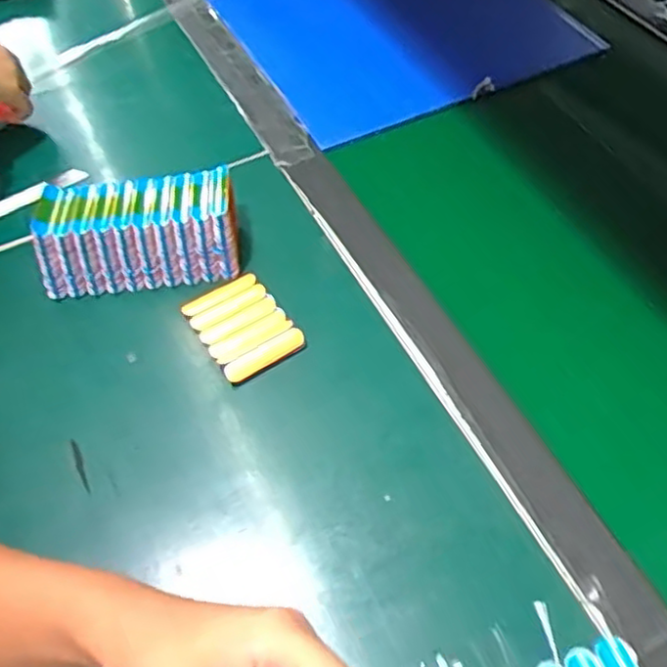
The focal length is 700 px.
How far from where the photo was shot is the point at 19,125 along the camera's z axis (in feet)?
2.25

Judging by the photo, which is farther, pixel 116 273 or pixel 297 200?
pixel 297 200

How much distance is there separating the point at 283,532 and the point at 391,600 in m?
0.08

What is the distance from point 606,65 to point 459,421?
1.876 feet

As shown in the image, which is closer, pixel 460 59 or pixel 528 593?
pixel 528 593

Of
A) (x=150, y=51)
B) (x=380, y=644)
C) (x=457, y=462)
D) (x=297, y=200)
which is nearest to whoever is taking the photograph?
(x=380, y=644)

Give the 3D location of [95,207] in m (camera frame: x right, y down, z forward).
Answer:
(-0.189, -0.099, 0.550)

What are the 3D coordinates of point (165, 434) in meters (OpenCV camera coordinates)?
(-0.116, 0.070, 0.482)

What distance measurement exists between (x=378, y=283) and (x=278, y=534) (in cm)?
20.7

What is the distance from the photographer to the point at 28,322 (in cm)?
54.6

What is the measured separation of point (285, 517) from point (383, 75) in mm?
726

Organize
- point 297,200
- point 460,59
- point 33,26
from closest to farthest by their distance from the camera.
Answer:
point 297,200
point 33,26
point 460,59

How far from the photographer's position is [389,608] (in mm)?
412

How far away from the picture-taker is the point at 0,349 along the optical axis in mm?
531

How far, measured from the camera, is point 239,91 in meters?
0.68

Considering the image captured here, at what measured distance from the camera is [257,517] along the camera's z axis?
0.45m

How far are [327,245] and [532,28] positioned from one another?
638 mm

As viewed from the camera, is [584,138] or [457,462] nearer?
[457,462]

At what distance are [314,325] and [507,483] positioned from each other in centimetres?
18.0

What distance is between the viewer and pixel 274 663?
1.011ft

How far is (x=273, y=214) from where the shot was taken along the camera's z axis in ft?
1.98

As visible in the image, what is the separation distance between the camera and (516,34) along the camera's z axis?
1.00 metres

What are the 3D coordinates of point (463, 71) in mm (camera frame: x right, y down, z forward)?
(189, -382, 1016)
